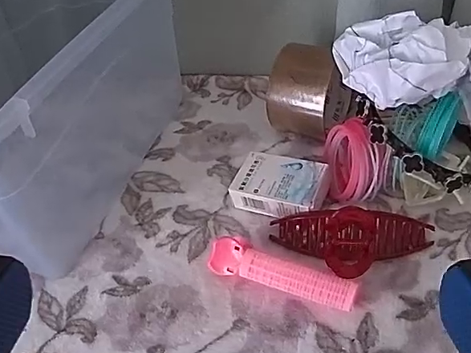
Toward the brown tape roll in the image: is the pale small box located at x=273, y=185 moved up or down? up
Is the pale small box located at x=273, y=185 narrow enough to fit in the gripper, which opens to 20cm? Yes
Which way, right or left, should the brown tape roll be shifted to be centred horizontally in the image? left
